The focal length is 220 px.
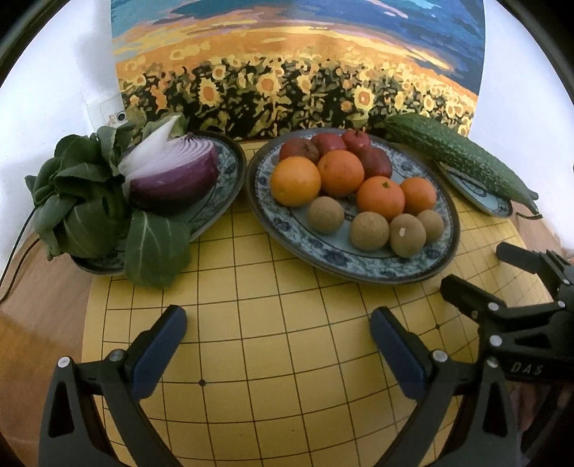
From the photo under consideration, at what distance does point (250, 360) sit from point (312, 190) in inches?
4.14

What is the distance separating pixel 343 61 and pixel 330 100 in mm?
52

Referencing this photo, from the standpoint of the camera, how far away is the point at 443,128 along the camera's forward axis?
0.570 feet

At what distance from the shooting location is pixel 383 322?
89mm

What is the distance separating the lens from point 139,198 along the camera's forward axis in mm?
108

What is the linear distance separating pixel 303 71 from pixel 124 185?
0.656 feet

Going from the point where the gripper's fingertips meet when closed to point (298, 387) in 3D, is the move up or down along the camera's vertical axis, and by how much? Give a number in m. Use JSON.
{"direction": "down", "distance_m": 0.036}

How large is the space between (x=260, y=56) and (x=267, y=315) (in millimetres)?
231

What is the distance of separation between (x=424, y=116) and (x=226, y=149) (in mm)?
239

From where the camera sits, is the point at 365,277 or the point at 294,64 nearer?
the point at 365,277

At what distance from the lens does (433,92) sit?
0.181 metres

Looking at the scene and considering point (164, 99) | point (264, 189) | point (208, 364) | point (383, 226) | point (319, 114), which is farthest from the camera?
point (319, 114)

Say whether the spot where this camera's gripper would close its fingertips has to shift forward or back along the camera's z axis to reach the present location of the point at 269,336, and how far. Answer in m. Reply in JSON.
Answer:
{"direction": "back", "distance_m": 0.022}

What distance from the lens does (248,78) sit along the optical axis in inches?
6.92

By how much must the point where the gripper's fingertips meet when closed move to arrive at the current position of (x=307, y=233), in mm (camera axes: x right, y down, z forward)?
(20, -42, 7)

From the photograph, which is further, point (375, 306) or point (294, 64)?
point (294, 64)

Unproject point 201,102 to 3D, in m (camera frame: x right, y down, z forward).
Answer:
(-0.080, -0.151, 0.188)

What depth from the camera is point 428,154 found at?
0.182 metres

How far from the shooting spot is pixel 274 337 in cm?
10.8

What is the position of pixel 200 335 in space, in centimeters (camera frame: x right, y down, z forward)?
(-4.2, 4.9, 10.7)

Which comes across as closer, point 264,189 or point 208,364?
point 208,364

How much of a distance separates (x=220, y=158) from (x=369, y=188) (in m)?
0.131

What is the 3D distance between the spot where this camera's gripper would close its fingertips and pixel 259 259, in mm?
28

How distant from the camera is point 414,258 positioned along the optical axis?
12.5 cm

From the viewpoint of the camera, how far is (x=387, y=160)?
0.151 metres

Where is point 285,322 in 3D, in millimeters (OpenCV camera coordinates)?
(5, 41, 113)

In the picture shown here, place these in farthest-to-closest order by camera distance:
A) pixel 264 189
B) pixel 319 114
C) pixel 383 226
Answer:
pixel 319 114, pixel 264 189, pixel 383 226
